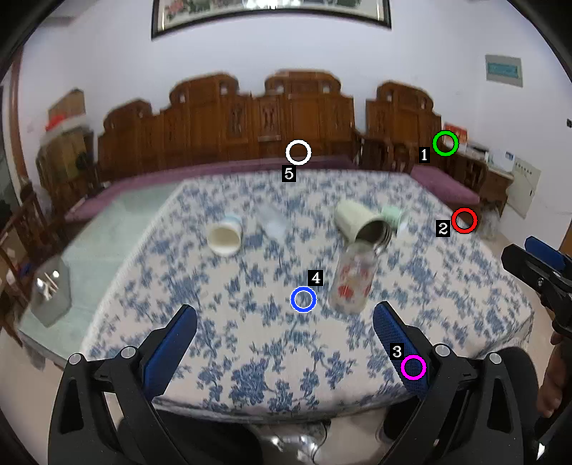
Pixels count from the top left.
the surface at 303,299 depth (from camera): 357 mm
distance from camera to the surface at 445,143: 1328 mm
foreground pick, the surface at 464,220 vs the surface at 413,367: the surface at 413,367
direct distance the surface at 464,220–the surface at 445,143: 761 mm
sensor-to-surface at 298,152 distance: 1408 mm
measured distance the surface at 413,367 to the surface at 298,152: 1499 mm
